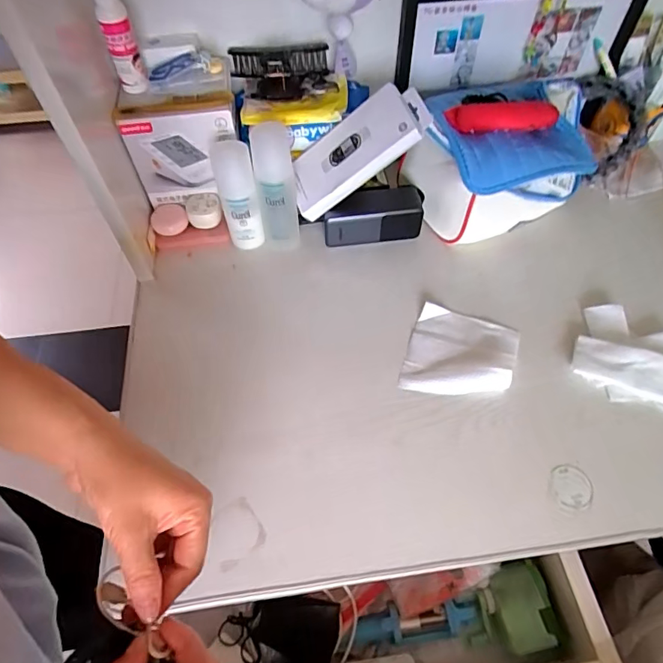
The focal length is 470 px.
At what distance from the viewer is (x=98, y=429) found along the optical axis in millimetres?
297

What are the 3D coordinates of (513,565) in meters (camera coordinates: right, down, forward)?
(0.198, 0.254, 0.507)

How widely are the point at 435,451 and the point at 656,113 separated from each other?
58.4cm

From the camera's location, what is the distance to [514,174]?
1.773ft

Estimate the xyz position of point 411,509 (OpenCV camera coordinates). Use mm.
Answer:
(76, 171, 448)

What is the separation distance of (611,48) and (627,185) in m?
0.188

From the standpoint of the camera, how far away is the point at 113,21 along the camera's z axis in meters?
0.494

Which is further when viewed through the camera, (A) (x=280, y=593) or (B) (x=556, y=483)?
(B) (x=556, y=483)

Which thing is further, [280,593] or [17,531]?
[280,593]

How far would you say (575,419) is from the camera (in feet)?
1.634

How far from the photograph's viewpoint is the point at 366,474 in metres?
0.468

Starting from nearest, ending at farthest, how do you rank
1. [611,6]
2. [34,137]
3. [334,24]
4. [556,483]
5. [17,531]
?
[17,531]
[556,483]
[334,24]
[611,6]
[34,137]

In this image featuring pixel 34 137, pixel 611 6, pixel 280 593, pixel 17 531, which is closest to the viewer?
pixel 17 531

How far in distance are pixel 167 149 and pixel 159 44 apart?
0.413ft

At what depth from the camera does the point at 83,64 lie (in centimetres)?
54.1

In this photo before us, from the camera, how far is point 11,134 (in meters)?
2.007

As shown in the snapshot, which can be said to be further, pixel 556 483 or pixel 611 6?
pixel 611 6

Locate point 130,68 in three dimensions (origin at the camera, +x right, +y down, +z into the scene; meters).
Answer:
(-0.229, -0.300, 0.532)

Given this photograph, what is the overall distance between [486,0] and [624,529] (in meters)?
0.622

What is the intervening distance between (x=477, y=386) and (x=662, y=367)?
20.3 centimetres

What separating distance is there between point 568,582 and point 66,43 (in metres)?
0.775

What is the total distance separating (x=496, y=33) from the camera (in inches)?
24.23

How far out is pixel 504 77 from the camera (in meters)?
0.662
